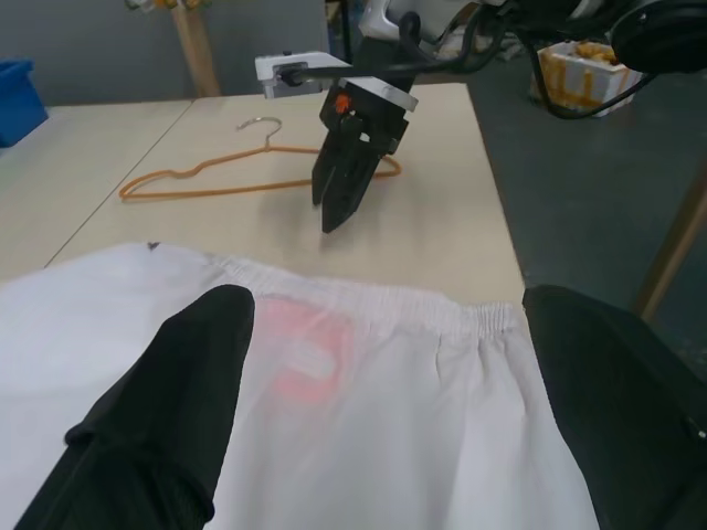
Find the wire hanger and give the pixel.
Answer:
[238, 178]

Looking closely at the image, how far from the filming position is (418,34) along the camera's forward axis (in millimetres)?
292

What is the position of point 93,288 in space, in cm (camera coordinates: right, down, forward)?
(-18.1, 1.6, 30.3)

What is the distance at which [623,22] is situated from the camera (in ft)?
0.92

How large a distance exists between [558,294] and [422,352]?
163 millimetres

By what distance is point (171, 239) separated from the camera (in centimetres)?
37.6

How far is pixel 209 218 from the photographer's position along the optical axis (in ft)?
1.29

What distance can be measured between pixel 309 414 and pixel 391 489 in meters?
0.06

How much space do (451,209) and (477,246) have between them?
54 mm

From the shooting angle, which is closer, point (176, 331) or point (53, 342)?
point (176, 331)

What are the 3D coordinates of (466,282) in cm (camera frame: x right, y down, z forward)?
(7.8, 1.1, 30.1)

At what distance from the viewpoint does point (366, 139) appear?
0.32 meters

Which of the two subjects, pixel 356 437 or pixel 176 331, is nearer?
pixel 176 331

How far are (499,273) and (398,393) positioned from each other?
0.13 m

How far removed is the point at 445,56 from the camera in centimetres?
29.3

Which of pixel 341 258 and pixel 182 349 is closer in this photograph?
pixel 182 349

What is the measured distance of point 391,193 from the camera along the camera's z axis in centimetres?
39.6

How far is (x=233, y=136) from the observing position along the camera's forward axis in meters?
0.53
